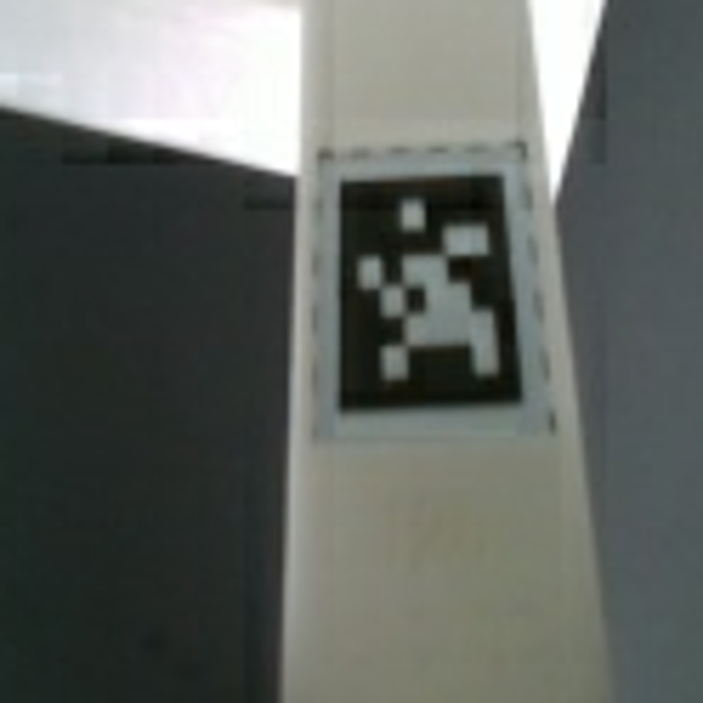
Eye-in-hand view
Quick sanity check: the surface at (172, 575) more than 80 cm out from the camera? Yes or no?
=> no
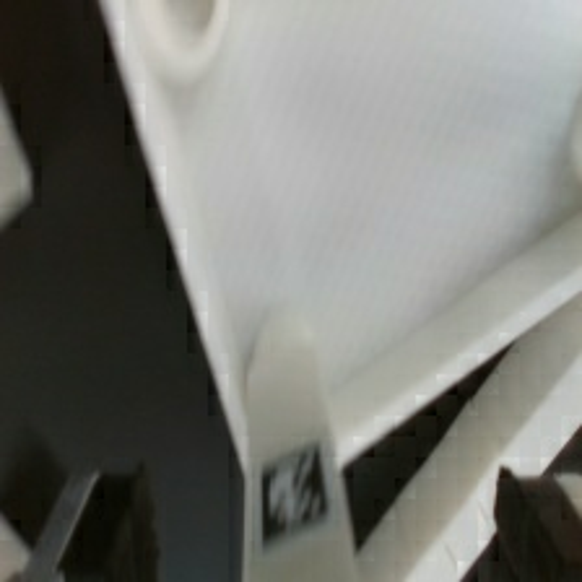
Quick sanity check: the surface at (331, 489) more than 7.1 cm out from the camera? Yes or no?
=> yes
